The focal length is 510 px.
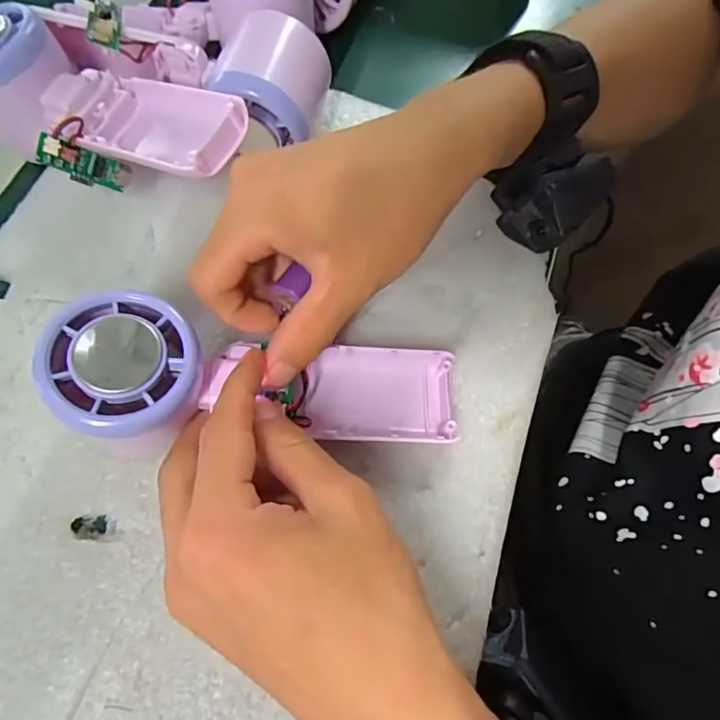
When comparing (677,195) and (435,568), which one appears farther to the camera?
(677,195)

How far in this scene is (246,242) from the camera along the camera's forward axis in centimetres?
18.5

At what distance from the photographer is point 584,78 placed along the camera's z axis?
0.225 m

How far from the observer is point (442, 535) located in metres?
0.216

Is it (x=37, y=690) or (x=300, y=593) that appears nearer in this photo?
(x=300, y=593)

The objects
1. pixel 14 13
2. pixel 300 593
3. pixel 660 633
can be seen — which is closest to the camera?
pixel 300 593

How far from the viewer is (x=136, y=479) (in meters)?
0.222

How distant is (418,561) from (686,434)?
0.130 m

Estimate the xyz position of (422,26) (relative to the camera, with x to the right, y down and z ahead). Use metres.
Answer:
(0.043, -0.228, 0.347)

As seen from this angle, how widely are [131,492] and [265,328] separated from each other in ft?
0.303

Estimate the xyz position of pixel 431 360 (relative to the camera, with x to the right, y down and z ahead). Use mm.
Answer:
(34, 0, 239)

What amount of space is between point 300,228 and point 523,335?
0.414ft

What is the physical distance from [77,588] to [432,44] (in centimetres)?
37.2

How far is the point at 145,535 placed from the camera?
0.213 m

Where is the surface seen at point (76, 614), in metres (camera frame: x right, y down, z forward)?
(-0.111, 0.100, 0.199)

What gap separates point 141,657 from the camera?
0.195 meters

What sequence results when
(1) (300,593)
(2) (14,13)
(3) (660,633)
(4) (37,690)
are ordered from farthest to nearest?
(2) (14,13), (3) (660,633), (4) (37,690), (1) (300,593)

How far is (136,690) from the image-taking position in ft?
0.625

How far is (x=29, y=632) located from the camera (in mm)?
195

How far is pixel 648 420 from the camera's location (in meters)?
0.243

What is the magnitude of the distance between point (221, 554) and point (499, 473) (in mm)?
131

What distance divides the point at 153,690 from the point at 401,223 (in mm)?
200

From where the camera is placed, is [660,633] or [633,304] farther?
[633,304]
